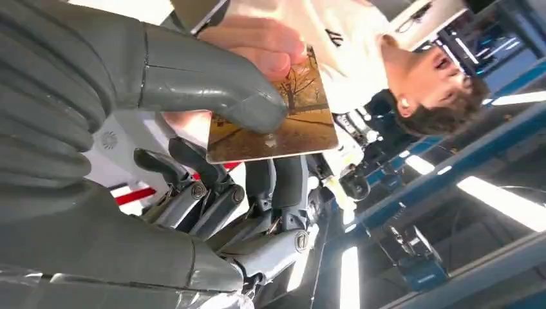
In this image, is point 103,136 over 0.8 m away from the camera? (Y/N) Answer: Y
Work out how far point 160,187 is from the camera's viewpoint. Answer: Depth: 1.43 m.
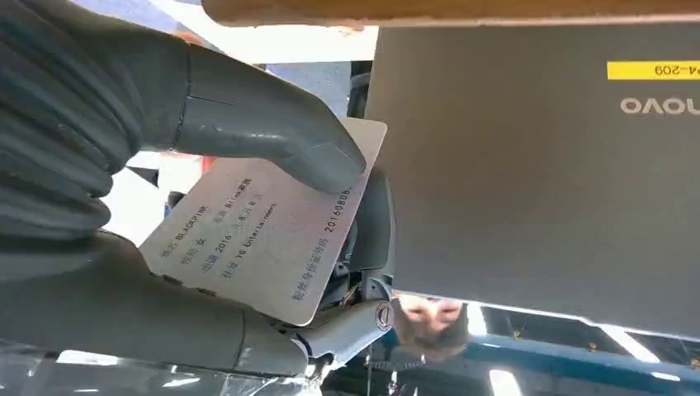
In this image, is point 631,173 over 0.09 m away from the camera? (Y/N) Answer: Y
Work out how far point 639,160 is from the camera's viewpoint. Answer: Depth: 0.19 m.
